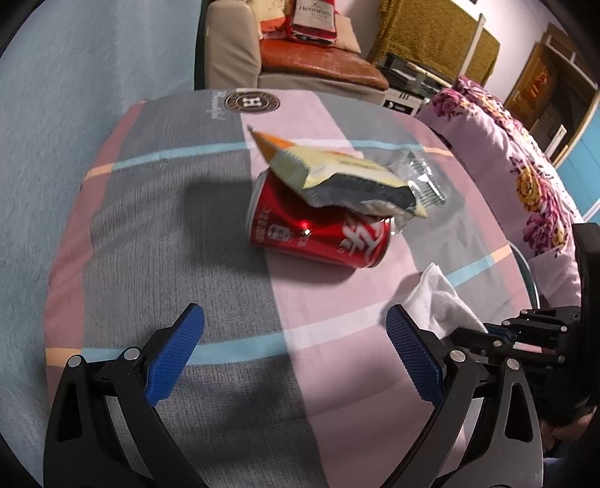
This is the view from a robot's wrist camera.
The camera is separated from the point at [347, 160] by 15 cm.
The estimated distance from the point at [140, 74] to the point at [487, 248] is 63 cm.
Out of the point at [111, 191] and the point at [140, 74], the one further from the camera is the point at [140, 74].
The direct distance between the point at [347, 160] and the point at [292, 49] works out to 107 cm.
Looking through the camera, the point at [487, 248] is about 23 cm away.
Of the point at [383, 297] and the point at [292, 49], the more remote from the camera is the point at [292, 49].
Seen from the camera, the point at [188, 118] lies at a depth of 25 cm.
